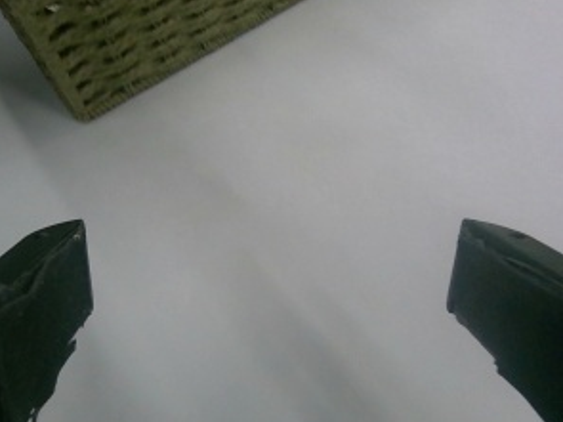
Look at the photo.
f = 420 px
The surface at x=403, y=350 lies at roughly 17.1 cm from the camera.
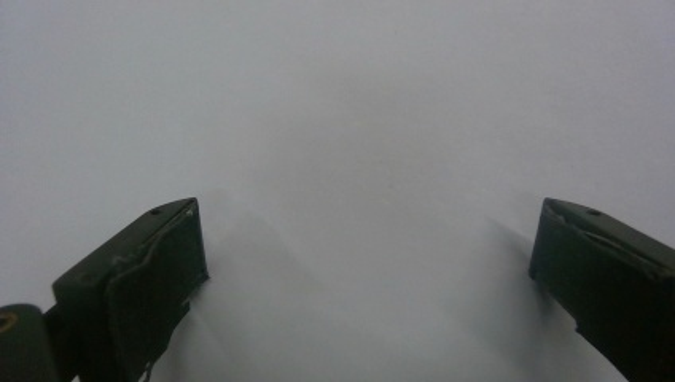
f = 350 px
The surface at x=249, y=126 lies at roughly 13.6 cm from the camera.
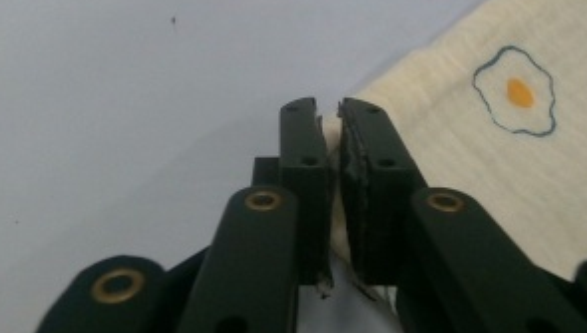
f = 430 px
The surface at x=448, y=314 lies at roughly 6.0 cm from the camera.
